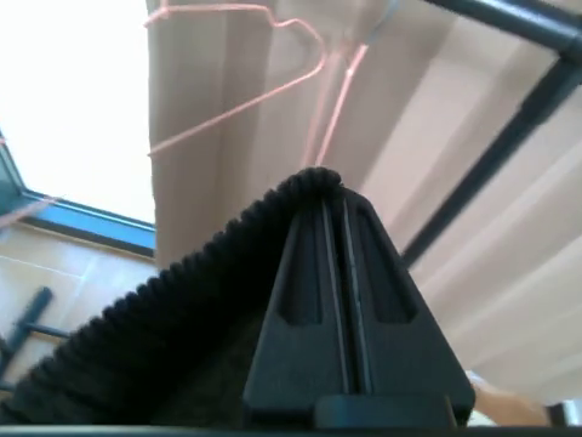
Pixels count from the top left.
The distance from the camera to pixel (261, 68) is 565 mm.
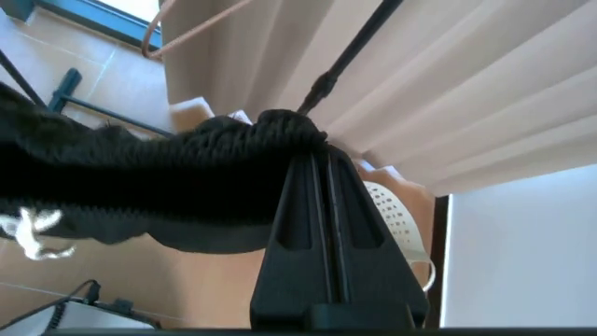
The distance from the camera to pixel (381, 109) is 1020 mm.
